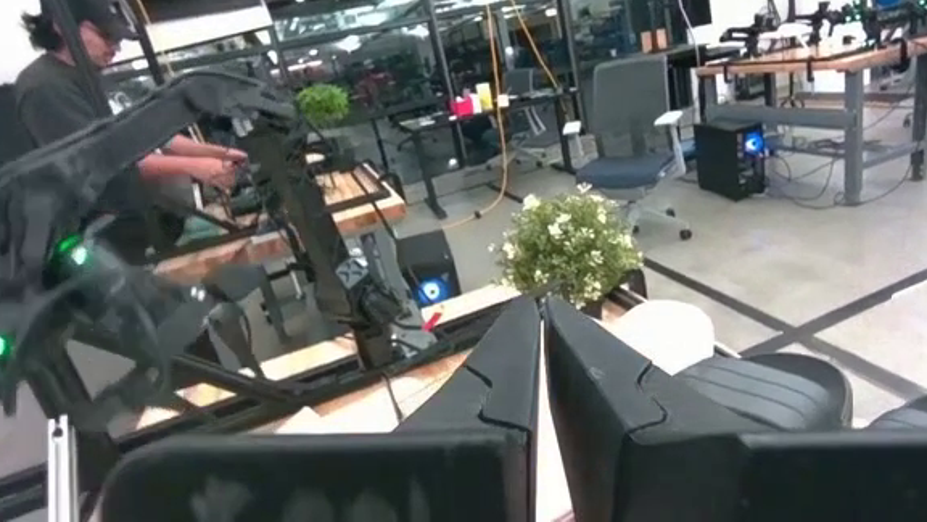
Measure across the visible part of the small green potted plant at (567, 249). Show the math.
Real size ~ 15.4 cm
Opposite edges: (516, 214), (617, 284)
Size in pixels = sqrt((617 - 516)**2 + (284 - 214)**2) = 123 px
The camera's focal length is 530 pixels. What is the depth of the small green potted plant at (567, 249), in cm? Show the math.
Distance from the camera = focal length * real size / size in pixels = 530 * 15.4 / 123 = 66.4 cm
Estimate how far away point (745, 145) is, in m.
3.39
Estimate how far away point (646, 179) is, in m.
2.91
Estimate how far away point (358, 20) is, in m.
4.59
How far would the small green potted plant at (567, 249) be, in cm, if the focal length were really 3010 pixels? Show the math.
Distance from the camera = focal length * real size / size in pixels = 3010 * 15.4 / 123 = 376.9 cm
